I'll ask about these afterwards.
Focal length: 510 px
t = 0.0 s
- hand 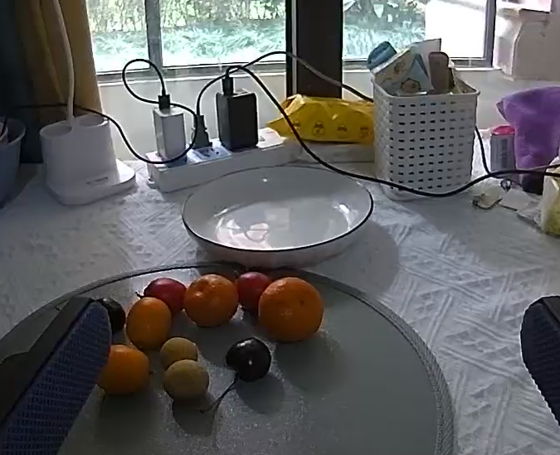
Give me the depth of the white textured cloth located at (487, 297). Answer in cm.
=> around 38.0 cm
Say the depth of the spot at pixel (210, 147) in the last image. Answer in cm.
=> around 62.3 cm
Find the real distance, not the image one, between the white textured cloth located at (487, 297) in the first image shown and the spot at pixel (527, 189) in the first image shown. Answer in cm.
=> around 19.2 cm
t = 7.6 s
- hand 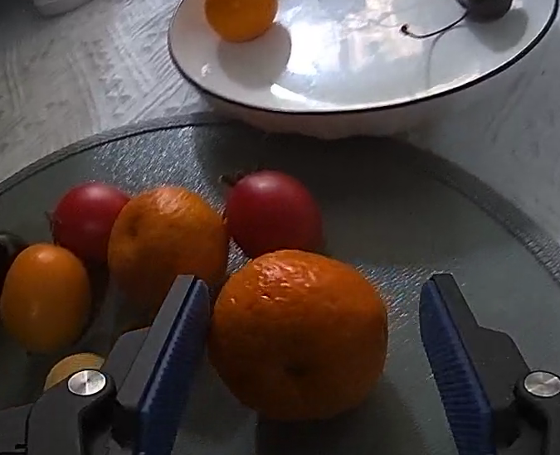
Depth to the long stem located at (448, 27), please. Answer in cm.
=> around 20.8 cm
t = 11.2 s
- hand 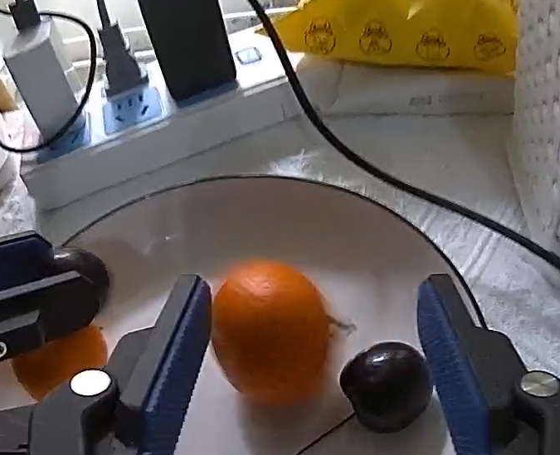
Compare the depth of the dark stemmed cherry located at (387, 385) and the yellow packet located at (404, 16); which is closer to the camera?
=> the dark stemmed cherry
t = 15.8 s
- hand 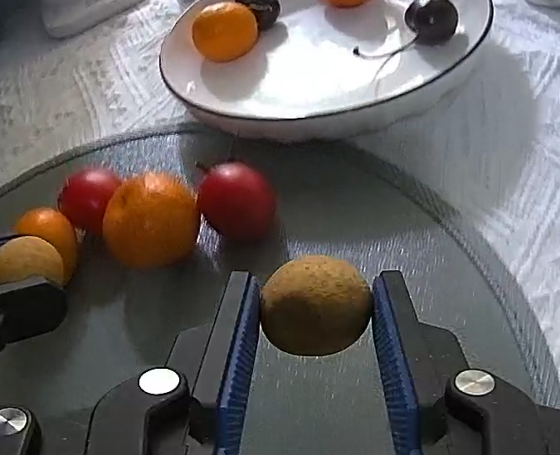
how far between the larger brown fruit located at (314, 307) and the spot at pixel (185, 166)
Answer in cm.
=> around 14.3 cm
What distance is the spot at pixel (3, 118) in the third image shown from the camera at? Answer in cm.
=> around 32.4 cm
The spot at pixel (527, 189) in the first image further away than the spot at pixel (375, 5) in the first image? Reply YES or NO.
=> NO
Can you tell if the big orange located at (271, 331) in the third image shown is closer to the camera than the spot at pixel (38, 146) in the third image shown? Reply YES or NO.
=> YES
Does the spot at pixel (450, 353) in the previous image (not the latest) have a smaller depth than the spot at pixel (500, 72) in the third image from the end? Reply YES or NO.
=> YES
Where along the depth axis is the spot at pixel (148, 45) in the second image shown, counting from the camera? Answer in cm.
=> around 27.3 cm
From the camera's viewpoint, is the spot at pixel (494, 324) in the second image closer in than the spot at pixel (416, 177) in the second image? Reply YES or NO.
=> YES
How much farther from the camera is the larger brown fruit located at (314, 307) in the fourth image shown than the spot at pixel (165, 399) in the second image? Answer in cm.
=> 2.9 cm
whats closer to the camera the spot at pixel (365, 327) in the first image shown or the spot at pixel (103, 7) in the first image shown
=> the spot at pixel (365, 327) in the first image shown
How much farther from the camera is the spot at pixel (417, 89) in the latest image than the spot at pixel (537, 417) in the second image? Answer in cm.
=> 12.0 cm
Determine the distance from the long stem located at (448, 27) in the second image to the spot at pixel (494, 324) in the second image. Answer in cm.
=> around 13.8 cm
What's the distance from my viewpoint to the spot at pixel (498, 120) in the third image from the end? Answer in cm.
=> around 18.1 cm
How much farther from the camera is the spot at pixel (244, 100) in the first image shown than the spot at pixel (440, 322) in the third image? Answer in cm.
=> 49.0 cm
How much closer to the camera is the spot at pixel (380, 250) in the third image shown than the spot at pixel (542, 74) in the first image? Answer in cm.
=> 186.8 cm
